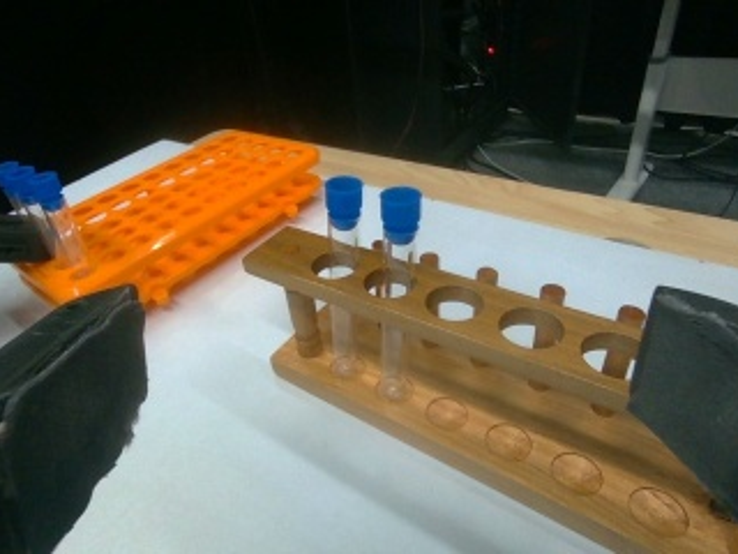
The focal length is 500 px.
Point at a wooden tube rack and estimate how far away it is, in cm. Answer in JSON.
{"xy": [510, 409], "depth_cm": 23.8}
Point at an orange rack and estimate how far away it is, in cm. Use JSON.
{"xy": [162, 225], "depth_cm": 37.0}
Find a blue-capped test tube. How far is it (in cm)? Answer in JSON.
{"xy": [342, 188], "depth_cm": 20.6}
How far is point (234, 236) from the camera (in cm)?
39.6
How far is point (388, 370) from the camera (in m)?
0.245
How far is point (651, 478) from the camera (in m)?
0.203
